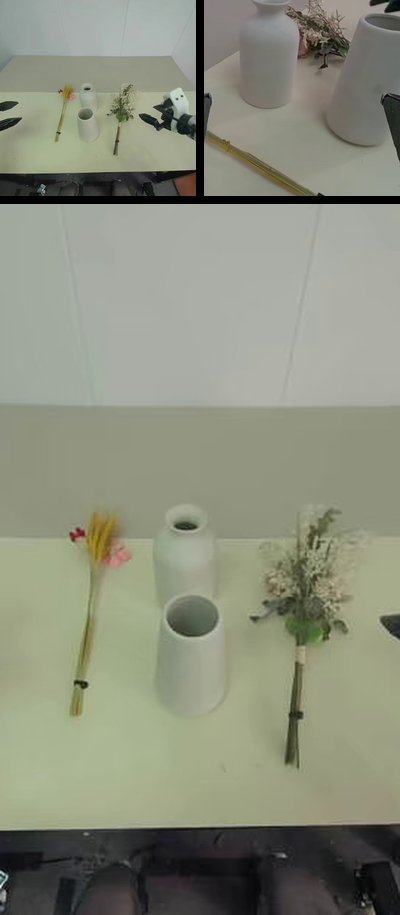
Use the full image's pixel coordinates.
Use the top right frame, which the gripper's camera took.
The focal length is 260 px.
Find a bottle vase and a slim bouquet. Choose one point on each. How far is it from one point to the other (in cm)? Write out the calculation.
Bottle vase: at (269, 50), depth ~ 29.6 cm
Slim bouquet: at (225, 146), depth ~ 27.7 cm
Gap across the image ~ 11.5 cm
Depth gap = 29.6 - 27.7 = 1.9 cm
Total distance = sqrt(gap across the image**2 + depth gap**2) = sqrt(11.5**2 + 1.9**2) = 11.7 cm
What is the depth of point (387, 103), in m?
0.099
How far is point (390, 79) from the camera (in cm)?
25.0
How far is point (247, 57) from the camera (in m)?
0.310
